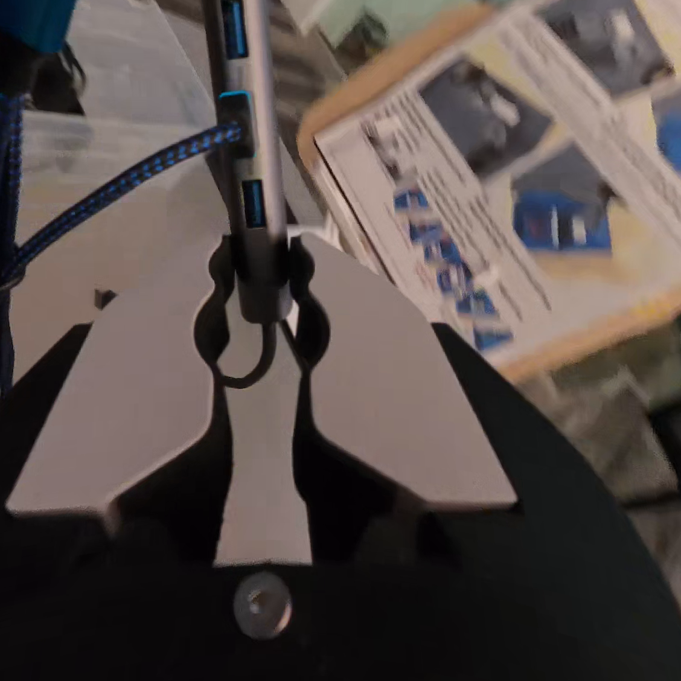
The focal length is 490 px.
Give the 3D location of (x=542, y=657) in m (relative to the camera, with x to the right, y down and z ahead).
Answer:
(0.018, 0.029, 0.055)

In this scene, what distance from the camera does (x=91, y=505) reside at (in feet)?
0.208

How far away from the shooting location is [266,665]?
5.1 cm

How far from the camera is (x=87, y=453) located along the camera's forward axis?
6.9cm

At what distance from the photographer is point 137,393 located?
78 millimetres

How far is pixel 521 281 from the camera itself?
0.436m

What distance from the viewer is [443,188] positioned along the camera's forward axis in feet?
1.495

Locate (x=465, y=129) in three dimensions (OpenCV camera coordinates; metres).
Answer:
(0.113, -0.201, 0.450)

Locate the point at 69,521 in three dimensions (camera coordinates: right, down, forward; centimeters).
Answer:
(-3.5, 2.3, 6.2)

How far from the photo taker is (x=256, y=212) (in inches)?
4.64

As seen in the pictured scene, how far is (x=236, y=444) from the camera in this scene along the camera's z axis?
1.462 feet

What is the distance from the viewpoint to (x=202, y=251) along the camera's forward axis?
0.113m
